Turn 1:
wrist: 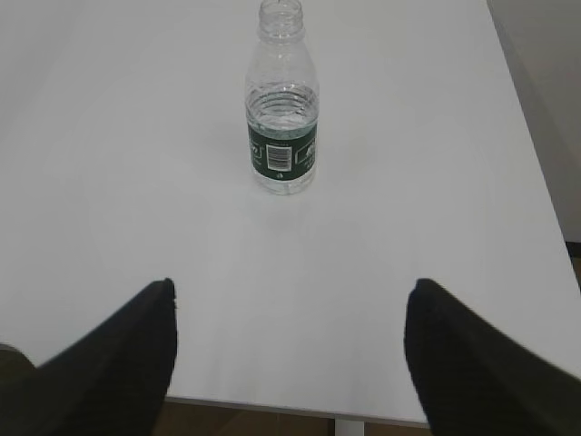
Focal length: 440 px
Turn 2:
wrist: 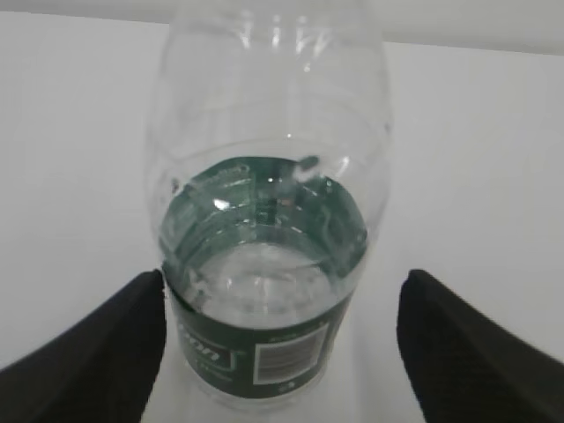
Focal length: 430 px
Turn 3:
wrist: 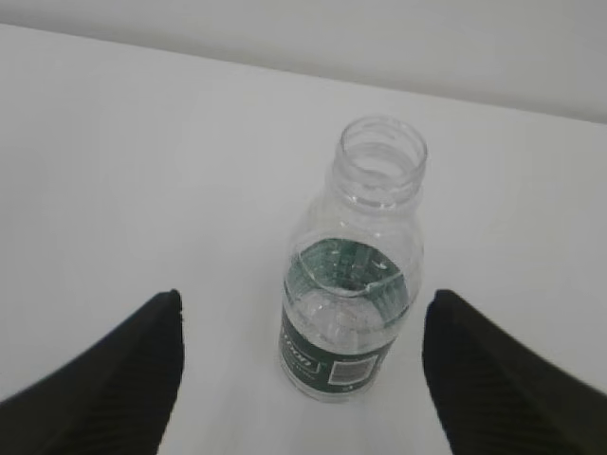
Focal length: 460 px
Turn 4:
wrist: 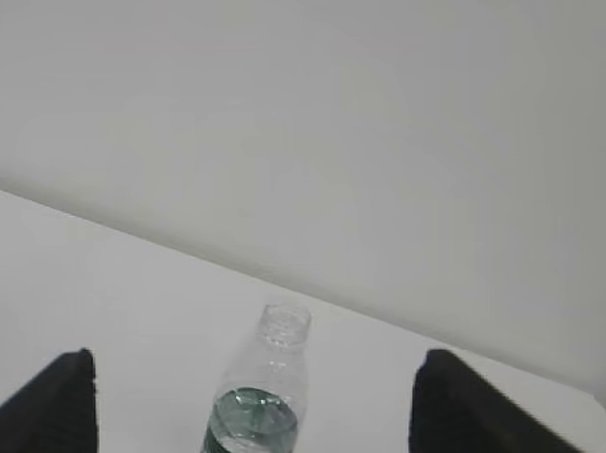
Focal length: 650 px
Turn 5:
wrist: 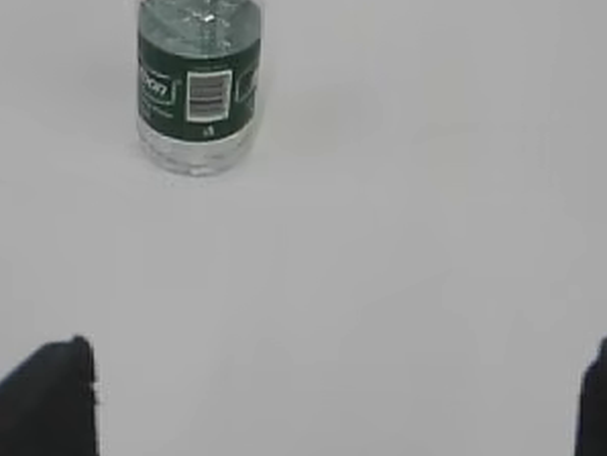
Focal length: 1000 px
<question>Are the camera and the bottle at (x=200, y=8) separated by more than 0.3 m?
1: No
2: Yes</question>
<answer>2</answer>
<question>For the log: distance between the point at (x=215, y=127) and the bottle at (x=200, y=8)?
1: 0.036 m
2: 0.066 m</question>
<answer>2</answer>
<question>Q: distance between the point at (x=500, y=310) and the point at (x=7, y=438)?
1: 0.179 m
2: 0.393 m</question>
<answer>2</answer>
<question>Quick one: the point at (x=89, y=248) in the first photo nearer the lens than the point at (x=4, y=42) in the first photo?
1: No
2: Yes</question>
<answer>2</answer>
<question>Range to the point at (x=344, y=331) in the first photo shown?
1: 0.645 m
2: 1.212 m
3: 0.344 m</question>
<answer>3</answer>
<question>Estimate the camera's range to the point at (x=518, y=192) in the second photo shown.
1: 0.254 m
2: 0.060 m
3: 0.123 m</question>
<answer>1</answer>
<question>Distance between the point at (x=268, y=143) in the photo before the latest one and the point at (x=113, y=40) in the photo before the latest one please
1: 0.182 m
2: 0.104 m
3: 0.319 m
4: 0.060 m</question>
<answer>1</answer>
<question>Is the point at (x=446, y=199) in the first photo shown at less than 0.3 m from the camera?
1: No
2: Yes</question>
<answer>1</answer>
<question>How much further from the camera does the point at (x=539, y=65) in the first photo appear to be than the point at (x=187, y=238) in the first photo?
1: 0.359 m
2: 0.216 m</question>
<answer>1</answer>
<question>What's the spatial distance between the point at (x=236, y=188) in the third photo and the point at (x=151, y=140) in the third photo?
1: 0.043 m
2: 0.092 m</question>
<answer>2</answer>
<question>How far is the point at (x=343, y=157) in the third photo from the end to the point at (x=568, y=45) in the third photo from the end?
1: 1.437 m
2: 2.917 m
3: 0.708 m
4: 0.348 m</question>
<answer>4</answer>
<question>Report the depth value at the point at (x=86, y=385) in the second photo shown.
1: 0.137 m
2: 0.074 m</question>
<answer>2</answer>
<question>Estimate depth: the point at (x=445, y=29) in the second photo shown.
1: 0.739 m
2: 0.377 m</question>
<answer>2</answer>
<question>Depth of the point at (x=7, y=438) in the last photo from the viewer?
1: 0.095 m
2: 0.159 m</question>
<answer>1</answer>
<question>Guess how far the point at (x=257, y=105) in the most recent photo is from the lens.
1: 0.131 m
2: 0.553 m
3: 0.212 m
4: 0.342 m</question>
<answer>2</answer>
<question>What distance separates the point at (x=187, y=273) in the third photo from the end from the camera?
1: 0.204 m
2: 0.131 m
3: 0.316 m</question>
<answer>3</answer>
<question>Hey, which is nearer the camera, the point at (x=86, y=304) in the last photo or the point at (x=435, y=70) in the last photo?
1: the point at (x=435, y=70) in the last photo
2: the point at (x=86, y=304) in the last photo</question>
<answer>2</answer>
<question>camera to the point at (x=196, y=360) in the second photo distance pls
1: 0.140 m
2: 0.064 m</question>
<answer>1</answer>
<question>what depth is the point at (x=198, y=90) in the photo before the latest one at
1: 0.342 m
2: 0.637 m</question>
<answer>2</answer>
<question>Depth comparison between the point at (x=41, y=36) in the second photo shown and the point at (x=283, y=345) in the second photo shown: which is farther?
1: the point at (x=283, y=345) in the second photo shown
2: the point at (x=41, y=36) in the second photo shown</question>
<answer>2</answer>
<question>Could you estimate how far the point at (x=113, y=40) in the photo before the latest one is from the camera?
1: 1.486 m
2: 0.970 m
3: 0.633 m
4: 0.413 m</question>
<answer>3</answer>
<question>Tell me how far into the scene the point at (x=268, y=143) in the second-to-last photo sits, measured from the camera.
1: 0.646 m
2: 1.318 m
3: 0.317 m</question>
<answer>1</answer>
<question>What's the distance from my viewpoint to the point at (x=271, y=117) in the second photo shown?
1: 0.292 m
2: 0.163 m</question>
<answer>1</answer>
